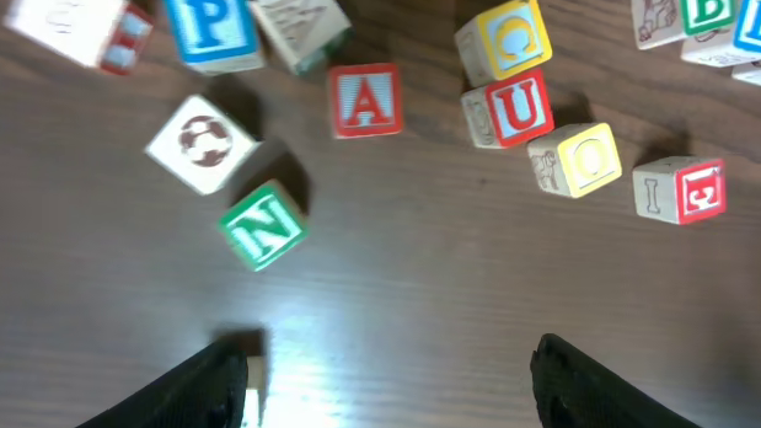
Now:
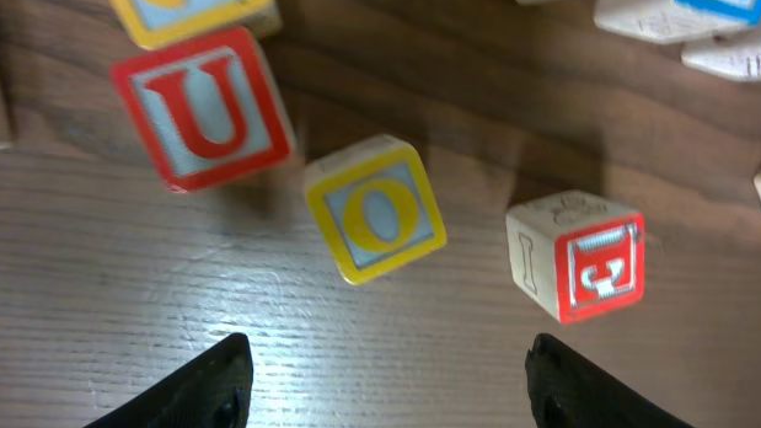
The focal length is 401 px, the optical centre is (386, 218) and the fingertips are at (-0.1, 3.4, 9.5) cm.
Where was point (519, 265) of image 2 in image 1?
[643, 200]
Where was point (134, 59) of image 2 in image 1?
[493, 84]
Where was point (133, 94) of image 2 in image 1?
[491, 100]
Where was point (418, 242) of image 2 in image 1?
[607, 175]
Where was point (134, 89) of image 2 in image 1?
[491, 97]
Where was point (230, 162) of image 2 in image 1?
[527, 131]
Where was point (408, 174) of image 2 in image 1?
[605, 138]
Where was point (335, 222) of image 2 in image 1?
[570, 163]
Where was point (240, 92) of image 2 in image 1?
[535, 98]
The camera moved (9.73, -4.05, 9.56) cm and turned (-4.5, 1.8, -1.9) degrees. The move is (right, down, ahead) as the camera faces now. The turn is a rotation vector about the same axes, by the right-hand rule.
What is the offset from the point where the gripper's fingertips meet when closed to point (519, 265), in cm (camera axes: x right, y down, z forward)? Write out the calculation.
Match in image 1: (643, 200)
Lens distortion: small
Corrected for the turn = (643, 200) rotated by (4.5, -1.8, 1.9) degrees = (628, 177)
Shift in x = 628 − 519 = 109 px
Pixels from centre = 628 − 386 = 242 px
Depth = (focal length × move right − pixels from centre × move ahead) ÷ shift = (401 × 9.73 − 242 × 9.56) ÷ 109 = (3901.73 − 2313.52) ÷ 109 = 1588.21 ÷ 109 = 14.6 cm
Right of the camera = (x − centre x) × depth ÷ focal length = (519 − 386) × 14.6 ÷ 401 = 4.8 cm
Down from the camera = (y − centre y) × depth ÷ focal length = (265 − 218) × 14.6 ÷ 401 = 1.7 cm
From the fingertips = (right, down, depth) − fingertips = (4.8, 1.7, 14.6) − (-0.1, 3.4, 9.5) = (4.9, -1.7, 5.1) cm
Would closing now pinch that exact spot? no
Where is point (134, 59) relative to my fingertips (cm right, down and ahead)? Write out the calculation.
Match in image 1: (493, 84)
Lens distortion: small
Corrected for the turn = (493, 84) rotated by (4.5, -1.8, 1.9) degrees = (488, 53)
Shift in x = 488 − 134 = 354 px
Pixels from centre = 488 − 386 = 102 px
Depth = (focal length × move right − pixels from centre × move ahead) ÷ shift = (401 × 9.73 − 102 × 9.56) ÷ 354 = (3901.73 − 975.12) ÷ 354 = 2926.61 ÷ 354 = 8.3 cm
Right of the camera = (x − centre x) × depth ÷ focal length = (134 − 386) × 8.3 ÷ 401 = -5.2 cm
Down from the camera = (y − centre y) × depth ÷ focal length = (59 − 218) × 8.3 ÷ 401 = -3.3 cm
From the fingertips = (right, down, depth) − fingertips = (-5.2, -3.3, 8.3) − (-0.1, 3.4, 9.5) = (-5.1, -6.7, -1.2) cm
Would closing now pinch that exact spot? no
